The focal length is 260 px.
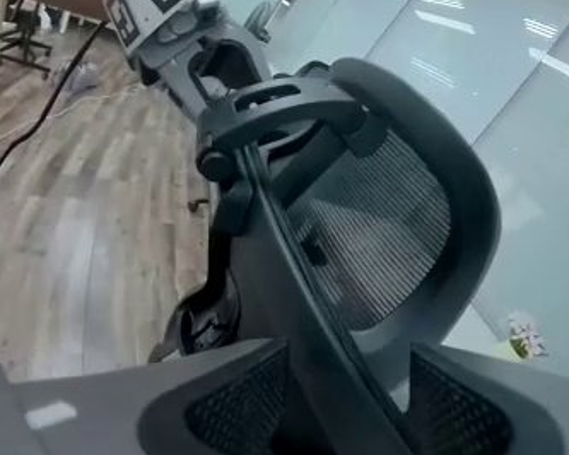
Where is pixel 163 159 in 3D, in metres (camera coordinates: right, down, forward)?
(-0.924, -0.493, 1.921)

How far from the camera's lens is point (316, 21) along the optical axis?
7.404 ft

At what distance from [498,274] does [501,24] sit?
1220 mm

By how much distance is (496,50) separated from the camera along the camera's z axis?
0.797 metres

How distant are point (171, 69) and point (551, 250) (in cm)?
113.4

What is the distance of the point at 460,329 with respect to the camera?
2.163ft

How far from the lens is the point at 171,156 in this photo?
2007 mm

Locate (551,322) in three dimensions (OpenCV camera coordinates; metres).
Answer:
(0.905, 0.356, 0.575)

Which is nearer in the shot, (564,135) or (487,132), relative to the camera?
(564,135)

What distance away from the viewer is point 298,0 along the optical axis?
2.786 metres

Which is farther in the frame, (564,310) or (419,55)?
(419,55)

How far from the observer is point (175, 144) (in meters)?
2.156

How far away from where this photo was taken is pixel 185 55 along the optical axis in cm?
24.0

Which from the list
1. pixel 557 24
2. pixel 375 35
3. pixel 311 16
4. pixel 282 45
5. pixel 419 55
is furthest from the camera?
pixel 282 45

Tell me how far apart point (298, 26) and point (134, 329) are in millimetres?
3228

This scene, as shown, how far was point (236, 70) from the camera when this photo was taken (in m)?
0.285

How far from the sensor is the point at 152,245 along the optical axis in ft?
4.412

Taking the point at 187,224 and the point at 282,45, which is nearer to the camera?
the point at 187,224

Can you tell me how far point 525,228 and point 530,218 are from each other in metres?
0.044

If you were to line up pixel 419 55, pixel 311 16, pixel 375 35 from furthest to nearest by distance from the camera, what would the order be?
1. pixel 311 16
2. pixel 375 35
3. pixel 419 55

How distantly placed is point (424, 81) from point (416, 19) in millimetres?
533

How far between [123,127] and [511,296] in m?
2.673

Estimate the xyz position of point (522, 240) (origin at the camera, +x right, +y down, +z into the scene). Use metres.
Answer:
(0.868, 0.055, 0.703)
